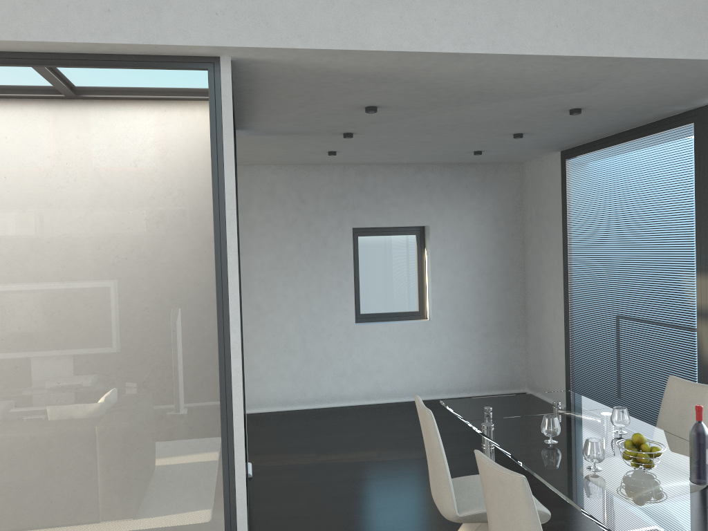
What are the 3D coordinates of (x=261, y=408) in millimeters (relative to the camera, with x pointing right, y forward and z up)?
(-1014, 6734, -1568)

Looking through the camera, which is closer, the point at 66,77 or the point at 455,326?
the point at 66,77

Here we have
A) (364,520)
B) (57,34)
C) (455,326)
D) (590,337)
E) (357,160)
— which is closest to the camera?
(57,34)

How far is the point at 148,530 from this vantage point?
2.93 m

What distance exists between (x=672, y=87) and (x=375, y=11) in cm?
208

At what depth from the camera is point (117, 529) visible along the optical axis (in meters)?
2.90

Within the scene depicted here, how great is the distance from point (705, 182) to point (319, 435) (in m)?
3.88

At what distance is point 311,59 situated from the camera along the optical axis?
3018mm

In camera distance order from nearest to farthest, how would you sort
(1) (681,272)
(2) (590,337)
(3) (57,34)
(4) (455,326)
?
(3) (57,34) < (1) (681,272) < (2) (590,337) < (4) (455,326)

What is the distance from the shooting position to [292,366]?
678cm

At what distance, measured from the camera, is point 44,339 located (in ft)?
9.28

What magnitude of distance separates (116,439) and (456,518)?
1670 mm

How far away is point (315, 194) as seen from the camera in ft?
22.3

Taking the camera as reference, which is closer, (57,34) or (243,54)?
(57,34)

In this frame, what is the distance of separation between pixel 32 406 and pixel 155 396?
0.54 m

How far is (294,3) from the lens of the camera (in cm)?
284

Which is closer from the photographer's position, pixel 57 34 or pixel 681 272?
pixel 57 34

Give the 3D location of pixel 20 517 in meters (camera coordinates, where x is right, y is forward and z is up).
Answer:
(-1.54, 2.83, -1.16)

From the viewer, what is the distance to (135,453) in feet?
9.55

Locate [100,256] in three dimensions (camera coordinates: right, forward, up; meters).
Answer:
(-1.18, 2.86, 0.04)

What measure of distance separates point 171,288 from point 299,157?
3498 millimetres

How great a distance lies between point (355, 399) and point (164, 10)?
502 centimetres

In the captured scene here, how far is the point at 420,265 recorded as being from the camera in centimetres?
722
